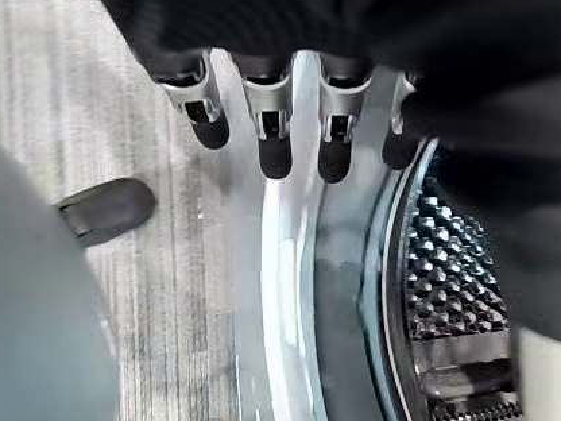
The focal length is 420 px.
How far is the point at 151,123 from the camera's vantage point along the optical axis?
594 mm

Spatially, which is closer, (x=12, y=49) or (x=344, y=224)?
(x=344, y=224)

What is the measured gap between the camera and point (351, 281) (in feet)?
0.977

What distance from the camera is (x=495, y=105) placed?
6.1 cm

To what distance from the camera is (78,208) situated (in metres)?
0.516

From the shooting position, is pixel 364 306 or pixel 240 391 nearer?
pixel 364 306

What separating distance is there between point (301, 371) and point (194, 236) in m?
0.335

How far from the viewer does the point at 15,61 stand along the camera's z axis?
55.9 centimetres

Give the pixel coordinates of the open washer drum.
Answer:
(468,328)

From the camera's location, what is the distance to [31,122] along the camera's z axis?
0.561 meters

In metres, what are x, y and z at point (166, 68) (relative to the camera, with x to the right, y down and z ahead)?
(-0.028, -0.035, 0.109)

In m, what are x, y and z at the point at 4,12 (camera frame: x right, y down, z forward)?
(-0.334, -0.240, 0.557)

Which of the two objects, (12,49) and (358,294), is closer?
(358,294)

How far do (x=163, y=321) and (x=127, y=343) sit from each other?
0.174 ft

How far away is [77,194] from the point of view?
20.97 inches

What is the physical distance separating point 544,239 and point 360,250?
23.2 centimetres

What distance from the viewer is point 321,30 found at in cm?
7.8

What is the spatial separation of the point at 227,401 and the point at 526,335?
1.960 feet
